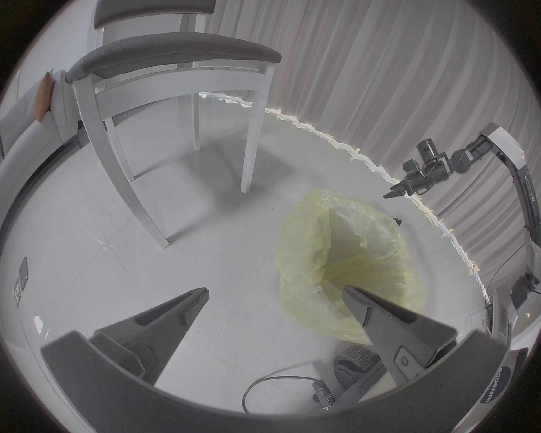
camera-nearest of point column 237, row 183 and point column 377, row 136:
point column 237, row 183
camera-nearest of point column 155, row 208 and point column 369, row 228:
point column 369, row 228
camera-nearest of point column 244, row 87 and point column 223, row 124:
point column 244, row 87
